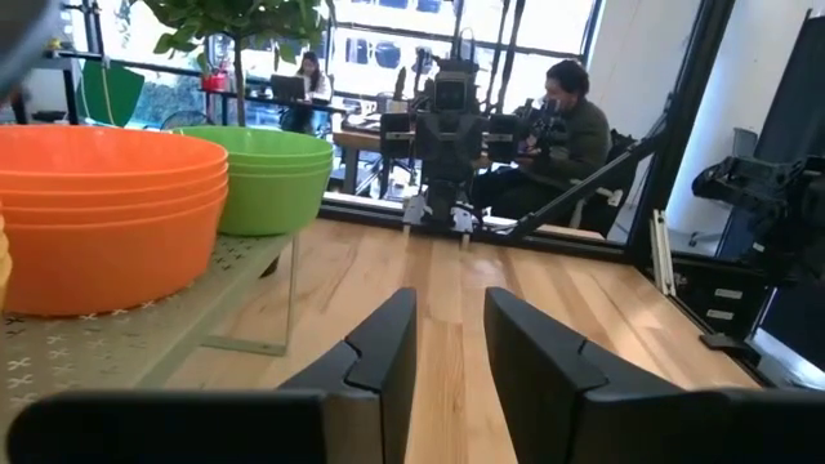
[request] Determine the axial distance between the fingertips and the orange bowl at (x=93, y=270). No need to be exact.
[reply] ~0.05 m
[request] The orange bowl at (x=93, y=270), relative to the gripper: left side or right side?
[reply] Left
